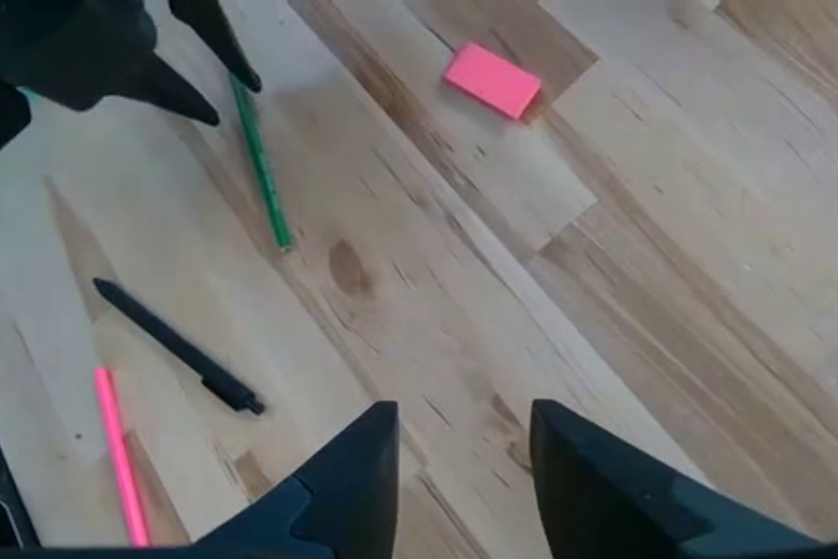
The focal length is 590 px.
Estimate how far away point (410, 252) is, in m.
0.28
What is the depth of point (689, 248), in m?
0.24
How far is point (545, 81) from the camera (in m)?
0.27
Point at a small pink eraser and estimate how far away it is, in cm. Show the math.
Pixel: (479, 72)
Edges: (481, 100), (504, 60)
Size in pixels = sqrt((504 - 481)^2 + (100 - 60)^2) = 46 px
Real size ≈ 2.2 cm
Distance from the camera = focal length * real size / size in pixels = 590 * 2.2 / 46 = 28.2 cm
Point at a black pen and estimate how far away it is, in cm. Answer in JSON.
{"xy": [227, 387], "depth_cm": 30.1}
